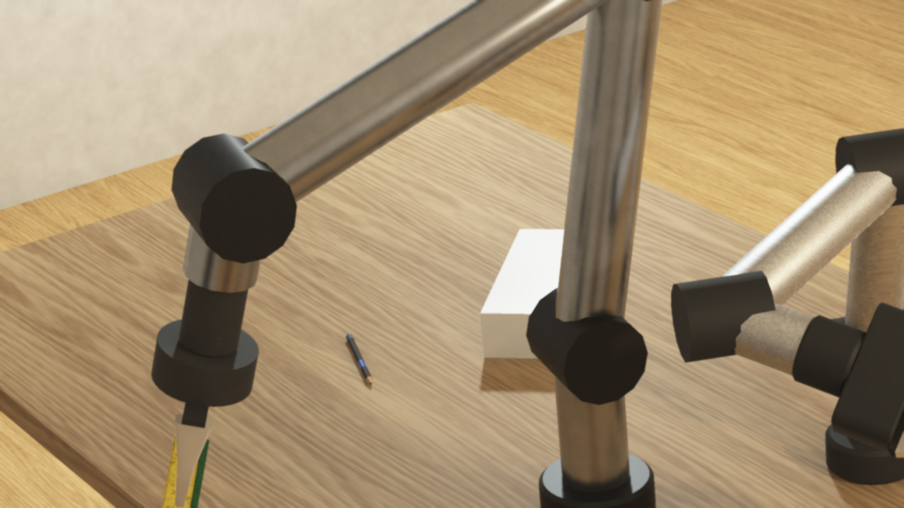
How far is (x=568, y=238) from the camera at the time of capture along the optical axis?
221.2 centimetres

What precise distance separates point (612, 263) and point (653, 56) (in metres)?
0.184

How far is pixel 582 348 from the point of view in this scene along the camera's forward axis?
2208mm

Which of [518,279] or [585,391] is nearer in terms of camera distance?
[585,391]

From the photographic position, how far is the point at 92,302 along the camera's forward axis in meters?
2.843

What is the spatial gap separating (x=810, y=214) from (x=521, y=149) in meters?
1.062

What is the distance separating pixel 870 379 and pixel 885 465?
320mm

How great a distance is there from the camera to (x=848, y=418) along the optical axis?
2.006m

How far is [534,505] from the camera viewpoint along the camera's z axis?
2.344 meters

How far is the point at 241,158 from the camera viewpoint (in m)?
2.017

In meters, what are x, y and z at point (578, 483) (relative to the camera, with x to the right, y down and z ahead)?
(0.113, 0.206, 2.288)

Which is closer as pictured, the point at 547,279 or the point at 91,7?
the point at 547,279

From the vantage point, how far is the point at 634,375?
2.238 m

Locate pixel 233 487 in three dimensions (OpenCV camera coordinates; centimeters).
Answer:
(-20.7, 22.1, 242.6)

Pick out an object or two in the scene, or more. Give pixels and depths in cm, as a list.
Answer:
- pencil [359, 358]: 263.9 cm

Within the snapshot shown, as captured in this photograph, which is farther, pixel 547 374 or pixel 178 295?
pixel 178 295

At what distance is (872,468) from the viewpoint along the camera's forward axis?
7.588ft

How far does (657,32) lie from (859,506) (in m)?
0.476
